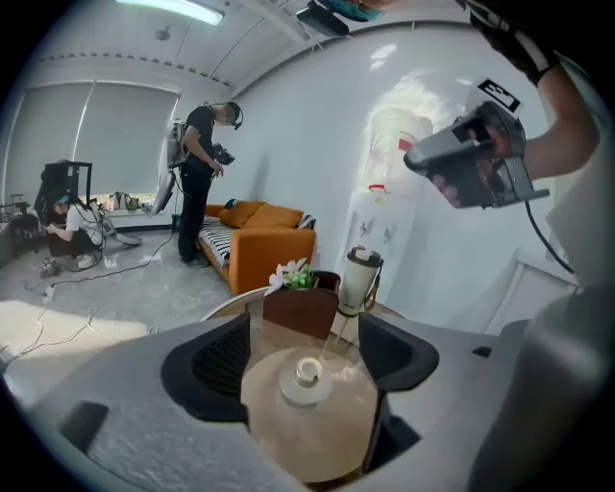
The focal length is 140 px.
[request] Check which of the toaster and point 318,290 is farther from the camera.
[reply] The camera can't see the toaster from here.
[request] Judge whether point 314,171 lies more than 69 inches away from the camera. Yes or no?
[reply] No
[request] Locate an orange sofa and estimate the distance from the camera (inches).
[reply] 255,240, 30 inches
